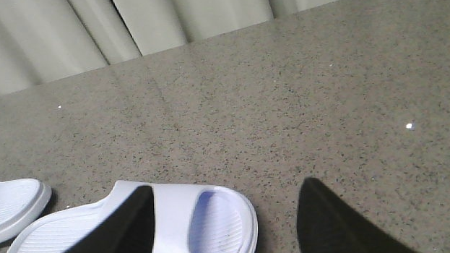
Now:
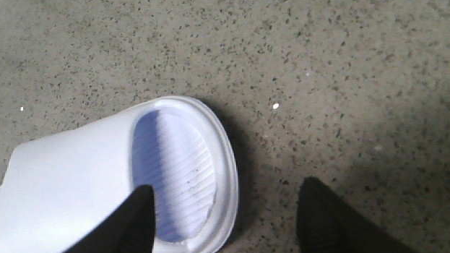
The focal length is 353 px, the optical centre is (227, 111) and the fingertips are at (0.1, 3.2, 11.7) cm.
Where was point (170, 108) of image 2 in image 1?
[224, 193]
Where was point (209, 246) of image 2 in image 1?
out of view
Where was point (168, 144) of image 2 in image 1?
[213, 216]
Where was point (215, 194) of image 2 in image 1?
[238, 250]
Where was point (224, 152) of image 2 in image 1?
[252, 227]
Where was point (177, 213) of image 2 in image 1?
out of view
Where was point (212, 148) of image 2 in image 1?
[245, 224]
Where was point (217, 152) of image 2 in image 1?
[248, 227]
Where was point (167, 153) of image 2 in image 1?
[210, 221]
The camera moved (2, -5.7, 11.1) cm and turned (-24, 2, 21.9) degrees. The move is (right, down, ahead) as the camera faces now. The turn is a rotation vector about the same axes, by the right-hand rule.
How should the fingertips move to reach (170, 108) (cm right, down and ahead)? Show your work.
Match in image 1: (224, 193)
Lens distortion: small
Without the rotation = (224, 193) rotated by (24, -2, -21.9) degrees = (214, 44)
Parallax in y = 44 − 108 = -64 px
Pixels from centre = 44 − 111 = -67 px
Depth = (focal length × move down − pixels from centre × move ahead) ÷ parallax = (353 × (-5.7) − (-67) × 11.1) ÷ (-64) = (-2012.1 − (-743.7)) ÷ (-64) = -1268.4 ÷ (-64) = 19.8 cm
Right of the camera = (x − centre x) × depth ÷ focal length = (170 − 227) × 19.8 ÷ 353 = -3.2 cm
Down from the camera = (y − centre y) × depth ÷ focal length = (108 − 111) × 19.8 ÷ 353 = -0.2 cm
Offset = (right, down, depth) − fingertips = (-3.2, -0.2, 19.8) − (0.1, 3.2, 11.7) = (-3.3, -3.4, 8.1) cm
Is that point where the fingertips would close? no
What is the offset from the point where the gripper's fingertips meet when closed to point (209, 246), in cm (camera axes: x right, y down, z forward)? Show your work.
Match in image 1: out of view, so can't triangulate
Estimated depth ≈ 16.7 cm
Right of the camera = (x − centre x) × depth ÷ focal length = (209 − 227) × 16.7 ÷ 353 = -0.9 cm
Down from the camera = (y − centre y) × depth ÷ focal length = (246 − 111) × 16.7 ÷ 353 = 6.4 cm
Offset = (right, down, depth) − fingertips = (-0.9, 6.4, 16.7) − (0.1, 3.2, 11.7) = (-1.0, 3.2, 5.0) cm
Is that point where the fingertips would close? no
